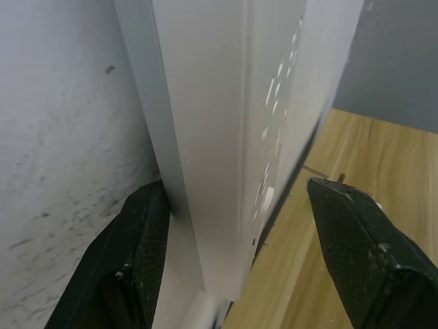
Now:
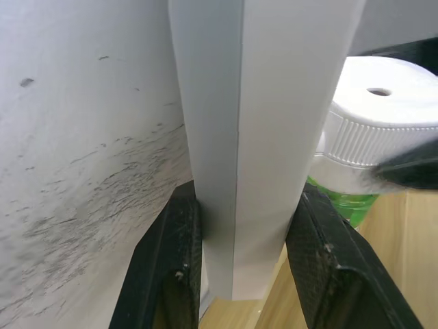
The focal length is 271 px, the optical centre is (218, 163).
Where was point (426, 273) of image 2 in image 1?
out of view
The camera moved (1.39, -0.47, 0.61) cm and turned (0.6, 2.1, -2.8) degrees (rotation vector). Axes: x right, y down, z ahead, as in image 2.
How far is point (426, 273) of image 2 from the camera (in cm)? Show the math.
Same point in image 1: out of view, so can't triangulate
Estimated depth ≈ 33.9 cm
